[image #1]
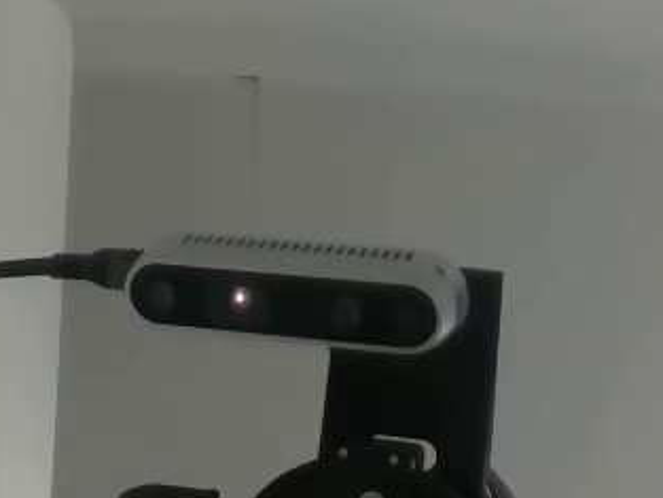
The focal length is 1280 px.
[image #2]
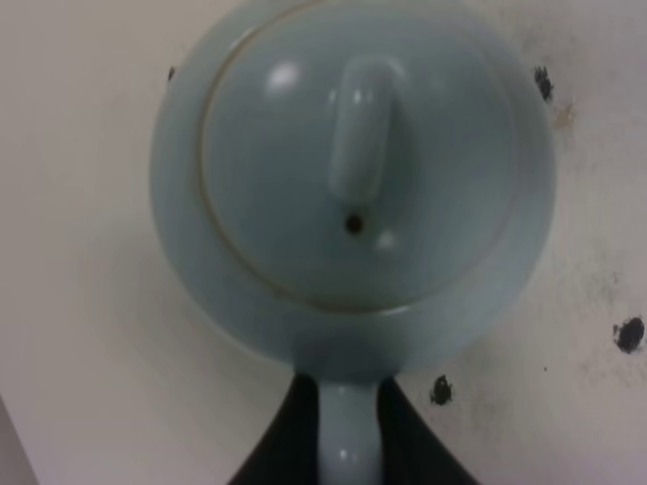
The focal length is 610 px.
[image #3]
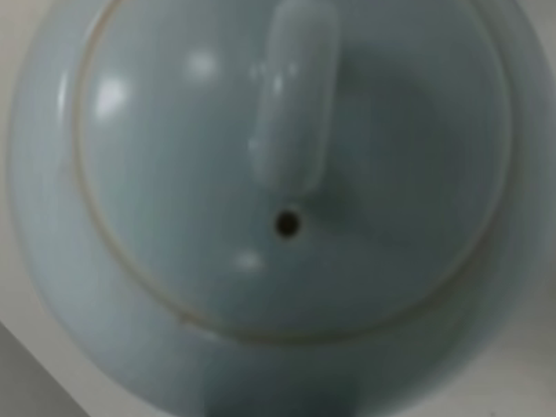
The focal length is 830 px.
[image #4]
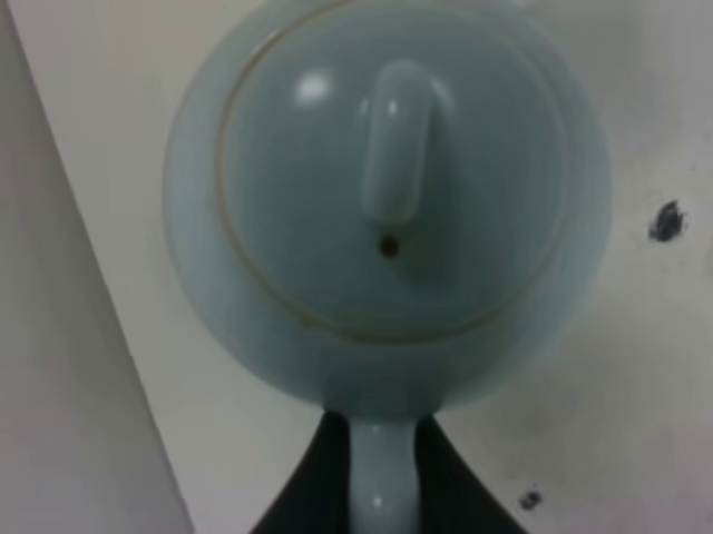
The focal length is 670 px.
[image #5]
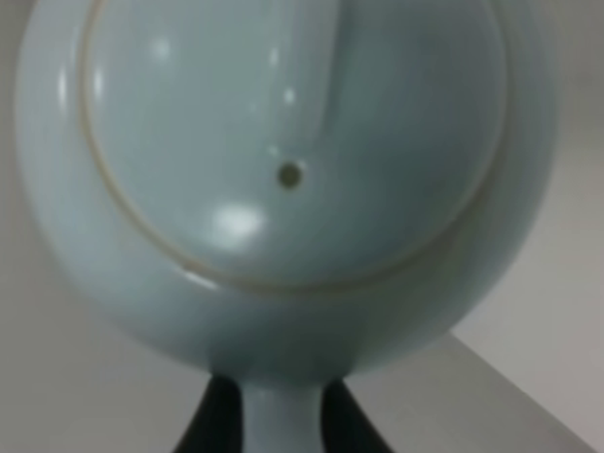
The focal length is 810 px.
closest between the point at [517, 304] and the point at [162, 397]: the point at [517, 304]
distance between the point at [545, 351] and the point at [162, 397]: 0.17 m
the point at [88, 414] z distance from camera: 0.36 m
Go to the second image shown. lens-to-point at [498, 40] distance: 0.20 m
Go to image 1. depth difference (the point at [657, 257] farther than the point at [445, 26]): 0.25 m
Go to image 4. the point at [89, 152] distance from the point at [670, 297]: 0.26 m
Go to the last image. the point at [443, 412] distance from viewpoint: 0.38 m
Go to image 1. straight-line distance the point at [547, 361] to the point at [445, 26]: 0.41 m
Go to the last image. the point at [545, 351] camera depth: 0.33 m
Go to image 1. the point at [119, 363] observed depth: 1.23 m
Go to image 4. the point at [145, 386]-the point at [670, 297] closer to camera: the point at [670, 297]
